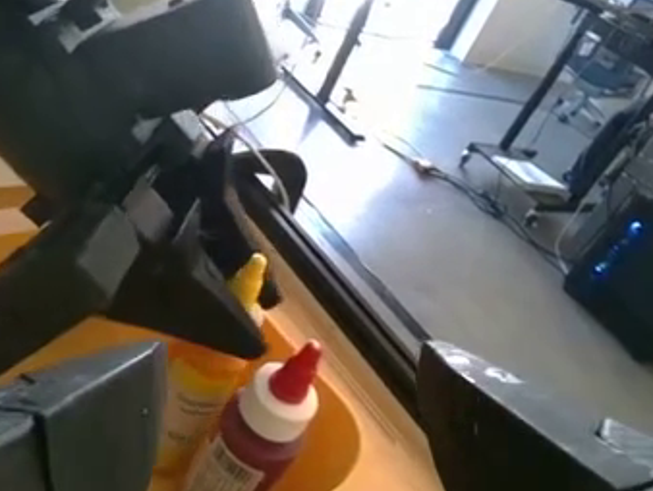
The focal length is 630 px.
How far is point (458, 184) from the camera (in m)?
3.118
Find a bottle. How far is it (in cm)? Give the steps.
Position in the image: (240, 462)
Edges: (218, 424), (287, 466)
Apparent size = √((287 − 218)² + (466 − 424)²) = 81 px
Physical size ≈ 3.1 cm
Depth = focal length × physical size ÷ apparent size = 630 × 3.1 ÷ 81 = 24.1 cm
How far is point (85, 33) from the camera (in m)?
0.210
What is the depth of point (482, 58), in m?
4.995
